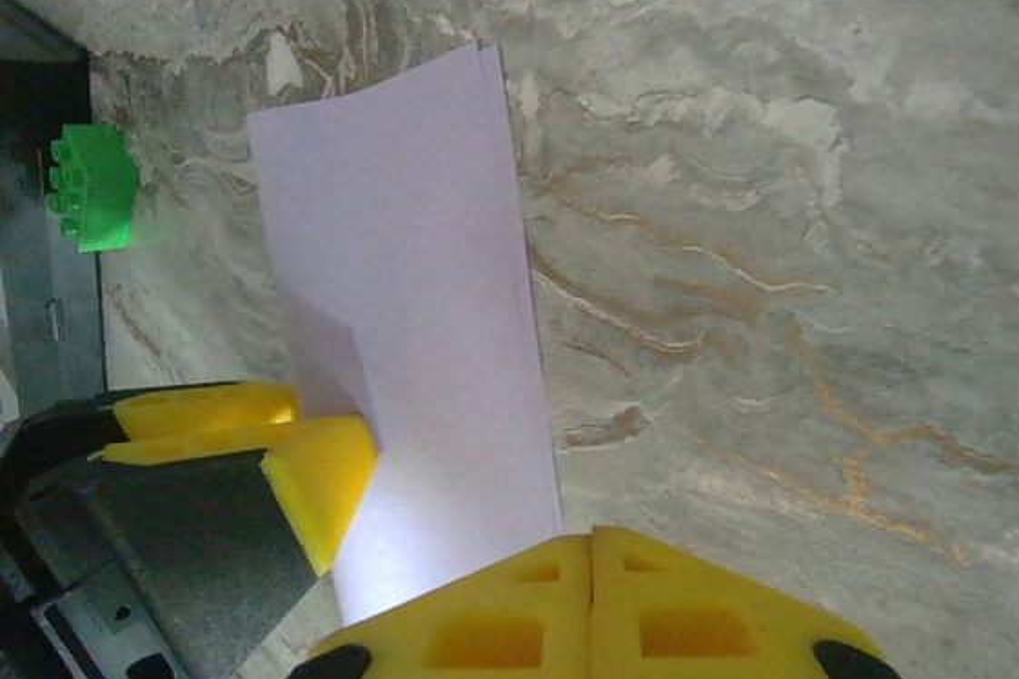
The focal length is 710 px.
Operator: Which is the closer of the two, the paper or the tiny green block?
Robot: the paper
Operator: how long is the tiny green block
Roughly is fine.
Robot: 58 millimeters
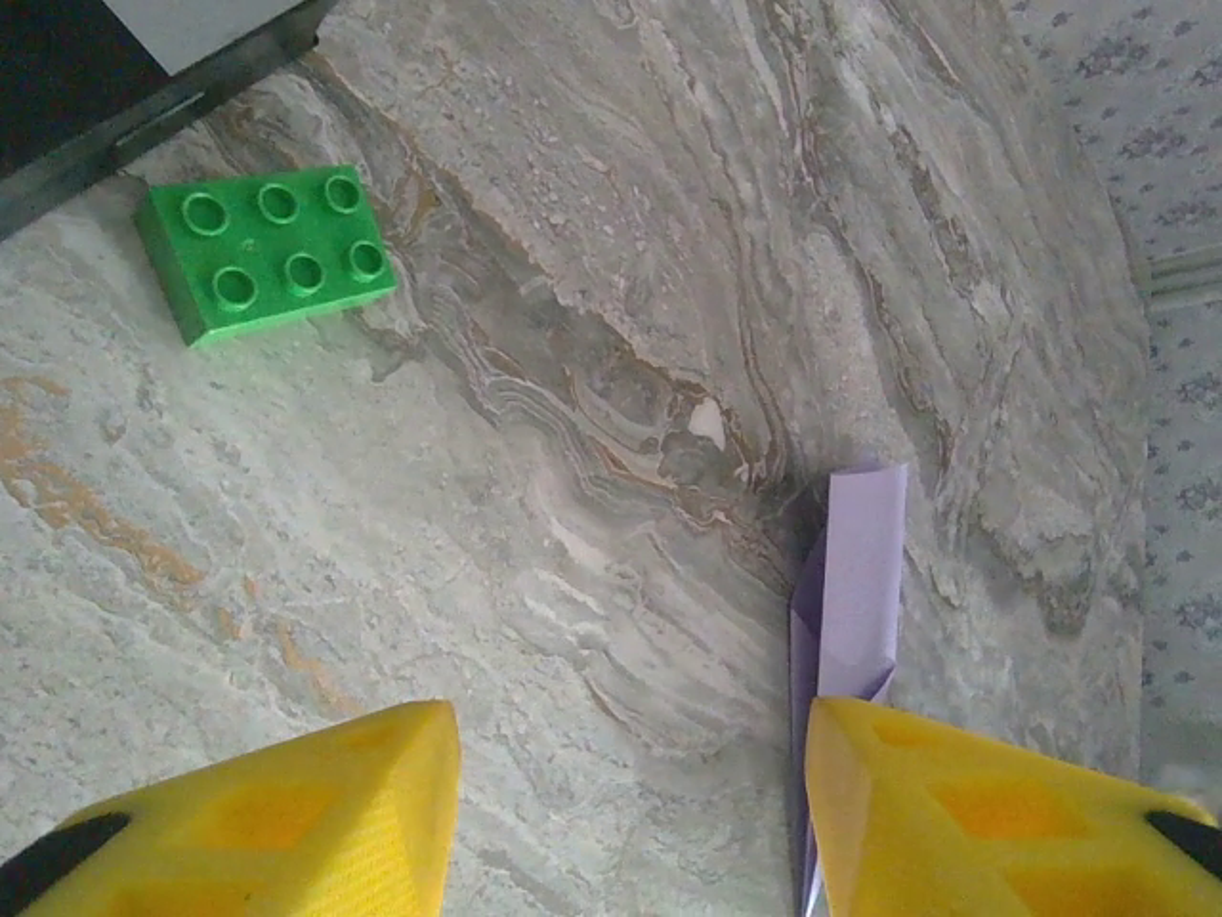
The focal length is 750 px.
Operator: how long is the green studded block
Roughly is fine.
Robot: 50 millimeters
